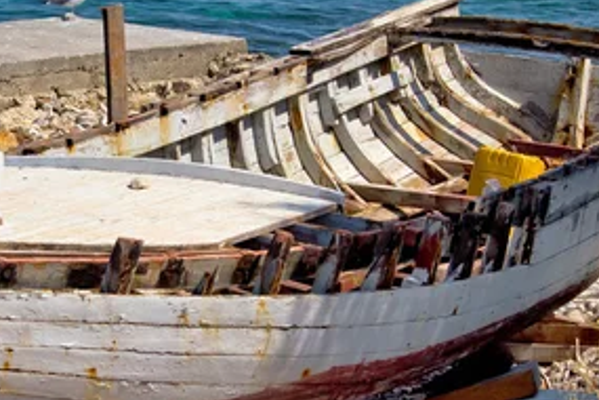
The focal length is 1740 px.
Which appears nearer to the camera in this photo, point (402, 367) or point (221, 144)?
point (402, 367)

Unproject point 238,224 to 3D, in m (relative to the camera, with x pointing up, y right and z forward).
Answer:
(-0.12, -0.30, 8.50)

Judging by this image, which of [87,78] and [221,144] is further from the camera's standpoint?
[87,78]

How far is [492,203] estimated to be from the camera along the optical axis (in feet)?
29.7

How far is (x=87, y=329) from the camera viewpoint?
7.37m

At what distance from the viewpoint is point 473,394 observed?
9035 mm

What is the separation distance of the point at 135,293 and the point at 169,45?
504 inches

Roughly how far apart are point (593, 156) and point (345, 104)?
301 cm

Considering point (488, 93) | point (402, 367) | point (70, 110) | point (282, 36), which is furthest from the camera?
point (282, 36)

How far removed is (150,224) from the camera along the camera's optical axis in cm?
832

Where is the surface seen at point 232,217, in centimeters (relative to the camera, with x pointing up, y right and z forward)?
(-9, -33, 862)

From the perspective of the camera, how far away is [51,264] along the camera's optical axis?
7.45m

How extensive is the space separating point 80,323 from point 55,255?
1.41 ft

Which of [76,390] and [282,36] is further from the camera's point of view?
[282,36]

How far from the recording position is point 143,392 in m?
7.63

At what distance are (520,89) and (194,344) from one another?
7.22 metres

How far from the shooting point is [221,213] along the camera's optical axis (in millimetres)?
8672

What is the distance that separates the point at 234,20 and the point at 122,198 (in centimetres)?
1898

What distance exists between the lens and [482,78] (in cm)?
1454

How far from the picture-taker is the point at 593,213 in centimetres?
1032

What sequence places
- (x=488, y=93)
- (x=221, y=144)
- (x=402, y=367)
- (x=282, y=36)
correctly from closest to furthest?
1. (x=402, y=367)
2. (x=221, y=144)
3. (x=488, y=93)
4. (x=282, y=36)

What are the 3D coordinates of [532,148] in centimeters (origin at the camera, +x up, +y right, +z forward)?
(37, 167, 1251)

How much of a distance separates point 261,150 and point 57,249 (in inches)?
163
